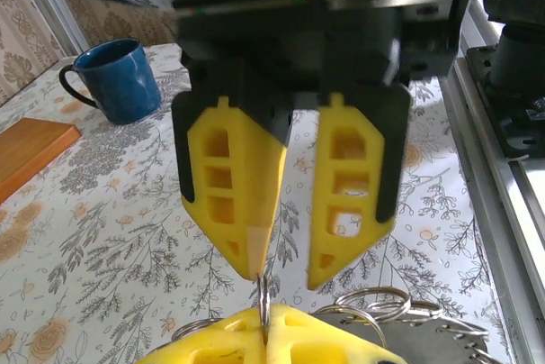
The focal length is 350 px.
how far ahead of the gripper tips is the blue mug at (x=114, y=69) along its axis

0.376m

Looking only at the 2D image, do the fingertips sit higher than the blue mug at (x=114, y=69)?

No

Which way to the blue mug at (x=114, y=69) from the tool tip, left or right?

Left

